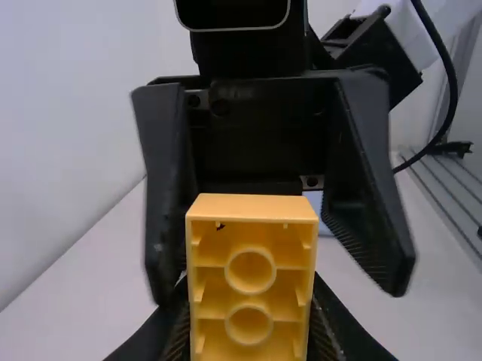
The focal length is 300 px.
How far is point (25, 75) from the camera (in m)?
0.434
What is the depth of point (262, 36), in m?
0.125
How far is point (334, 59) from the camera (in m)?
0.196
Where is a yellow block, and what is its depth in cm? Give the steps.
Pixel: (251, 244)
Endpoints: (188, 277), (313, 277)
Span in the image = 313 - 188 = 125 px
Physical span ≈ 3.1 cm
Distance = focal length · physical span / span in the image = 300 · 3.1 / 125 = 7.4 cm
